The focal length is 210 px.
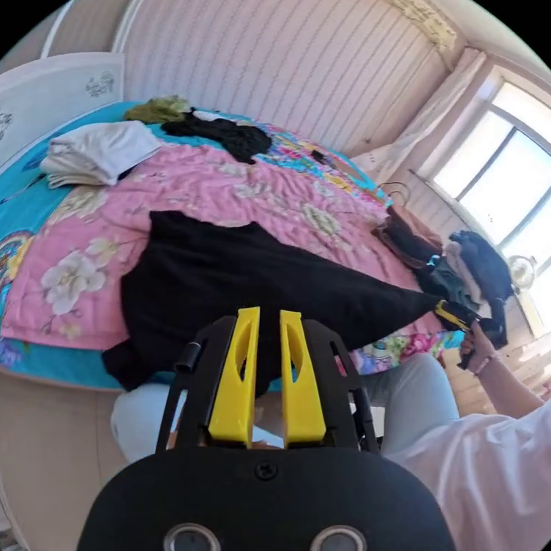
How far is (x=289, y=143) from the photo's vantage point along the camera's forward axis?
1.508m

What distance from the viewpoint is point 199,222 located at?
47.2 centimetres

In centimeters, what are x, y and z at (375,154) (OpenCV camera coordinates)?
(114.8, -147.2, 208.4)

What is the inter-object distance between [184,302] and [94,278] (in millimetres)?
187

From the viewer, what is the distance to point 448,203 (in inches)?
67.04

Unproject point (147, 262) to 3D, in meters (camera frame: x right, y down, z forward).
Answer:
(-0.247, -0.033, 0.358)

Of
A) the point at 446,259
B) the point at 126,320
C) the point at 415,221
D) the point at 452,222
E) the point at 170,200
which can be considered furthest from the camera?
the point at 452,222

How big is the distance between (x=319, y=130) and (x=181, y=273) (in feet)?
7.889

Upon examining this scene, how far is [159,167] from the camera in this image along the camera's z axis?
1.993 ft

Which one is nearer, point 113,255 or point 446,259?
point 113,255

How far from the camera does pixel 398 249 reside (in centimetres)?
88.8

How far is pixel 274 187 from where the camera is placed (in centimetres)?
80.9

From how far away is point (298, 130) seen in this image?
78.46 inches

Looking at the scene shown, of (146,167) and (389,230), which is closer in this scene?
(146,167)

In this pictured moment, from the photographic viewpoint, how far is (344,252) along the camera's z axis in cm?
68.9

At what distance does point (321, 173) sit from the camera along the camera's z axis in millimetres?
1260

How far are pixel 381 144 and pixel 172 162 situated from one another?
257.5 centimetres

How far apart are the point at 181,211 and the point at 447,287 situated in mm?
996

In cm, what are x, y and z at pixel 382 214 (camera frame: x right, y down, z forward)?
(67.7, -40.8, 121.1)

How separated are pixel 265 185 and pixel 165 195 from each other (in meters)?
0.406

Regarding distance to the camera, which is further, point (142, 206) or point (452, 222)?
point (452, 222)

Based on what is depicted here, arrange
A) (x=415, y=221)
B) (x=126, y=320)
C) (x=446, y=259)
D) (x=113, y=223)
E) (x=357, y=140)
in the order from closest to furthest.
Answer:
(x=126, y=320), (x=113, y=223), (x=446, y=259), (x=415, y=221), (x=357, y=140)

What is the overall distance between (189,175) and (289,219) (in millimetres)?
375
